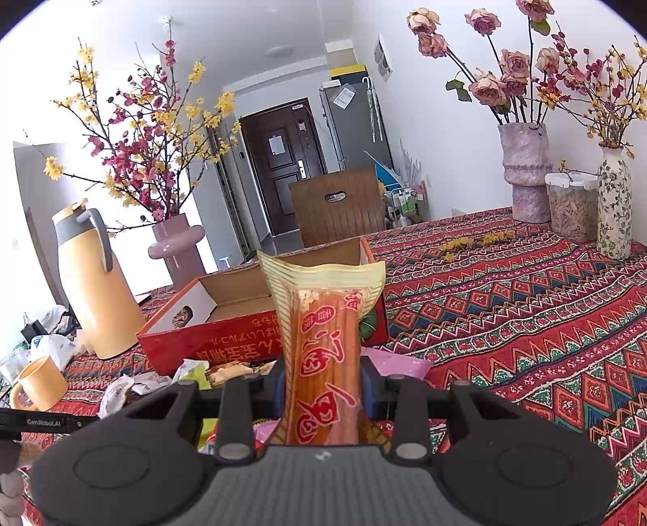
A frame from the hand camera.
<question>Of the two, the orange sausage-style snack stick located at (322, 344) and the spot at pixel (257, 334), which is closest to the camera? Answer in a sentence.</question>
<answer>Of the two, the orange sausage-style snack stick located at (322, 344) and the spot at pixel (257, 334), the one nearest the camera is the orange sausage-style snack stick located at (322, 344).</answer>
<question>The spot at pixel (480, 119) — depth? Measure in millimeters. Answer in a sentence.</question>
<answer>As far as I can tell, the spot at pixel (480, 119) is 905 mm from the camera.</answer>
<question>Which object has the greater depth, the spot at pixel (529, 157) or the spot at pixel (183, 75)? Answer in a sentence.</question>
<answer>Between the spot at pixel (529, 157) and the spot at pixel (183, 75), the one lying at greater depth is the spot at pixel (183, 75).</answer>
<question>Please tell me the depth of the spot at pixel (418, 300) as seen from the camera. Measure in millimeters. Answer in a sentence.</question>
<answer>The picture puts the spot at pixel (418, 300) at a depth of 404 mm.</answer>
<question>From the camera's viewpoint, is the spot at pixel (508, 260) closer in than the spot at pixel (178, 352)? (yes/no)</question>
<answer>No</answer>
